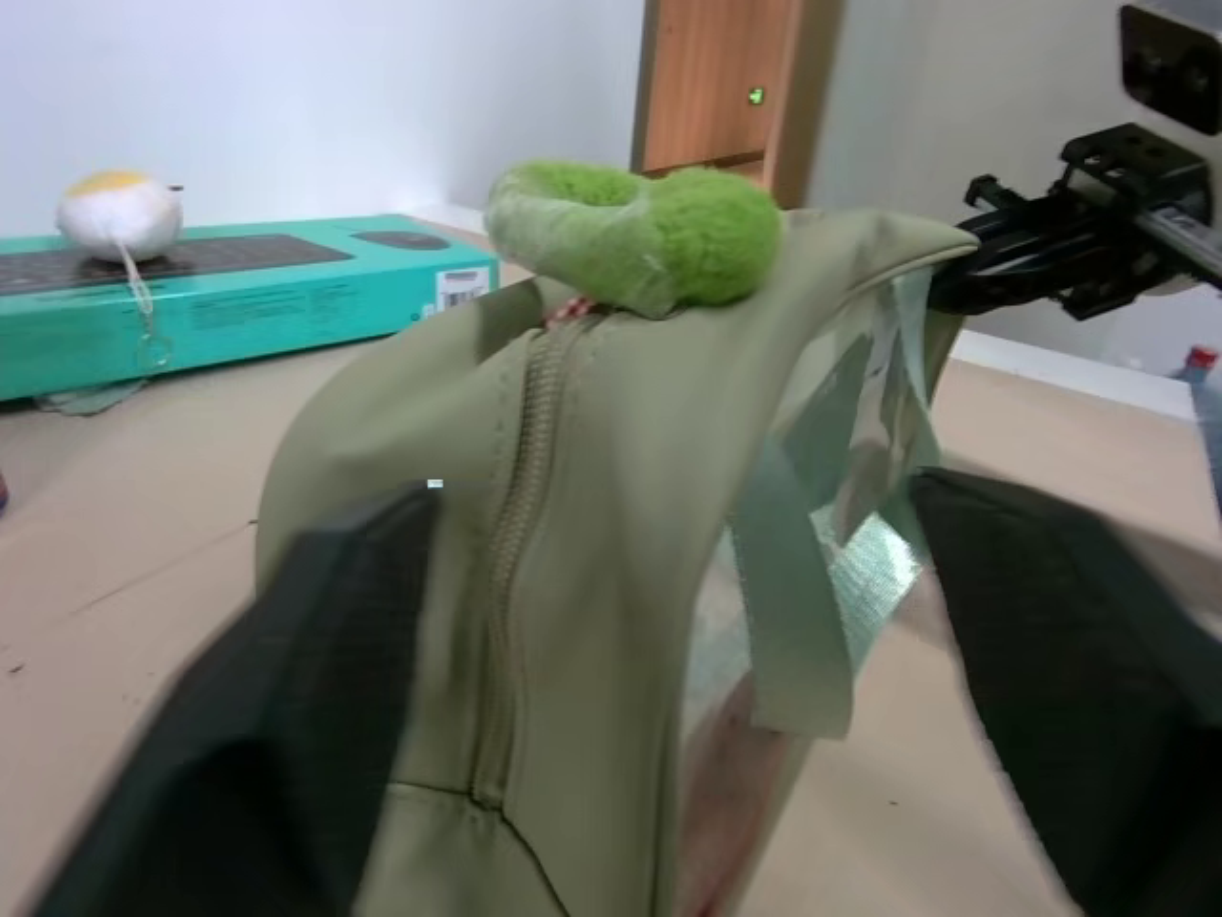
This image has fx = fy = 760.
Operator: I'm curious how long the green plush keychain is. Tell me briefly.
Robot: close to 5.0 cm
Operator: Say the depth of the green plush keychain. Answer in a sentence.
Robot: I'd estimate 11.6 cm.
